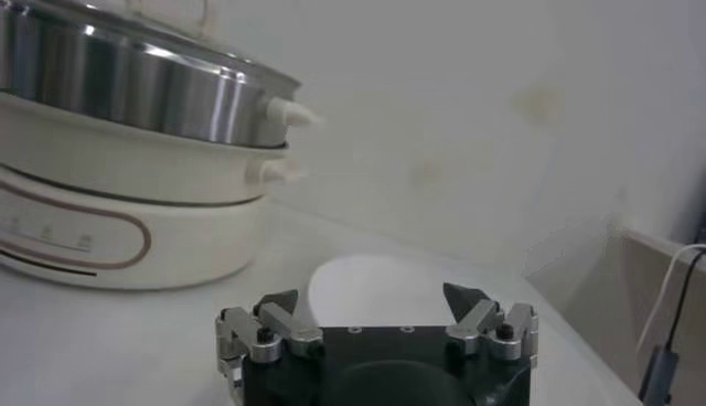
The spot at pixel (247, 286) and the spot at pixel (126, 340) differ in depth, and the closer of them is the spot at pixel (126, 340).
As the crow flies, the spot at pixel (247, 286) to the spot at pixel (61, 110) is 23.0 centimetres.
In this image, the depth of the spot at pixel (289, 65) is roughly 68.2 centimetres.
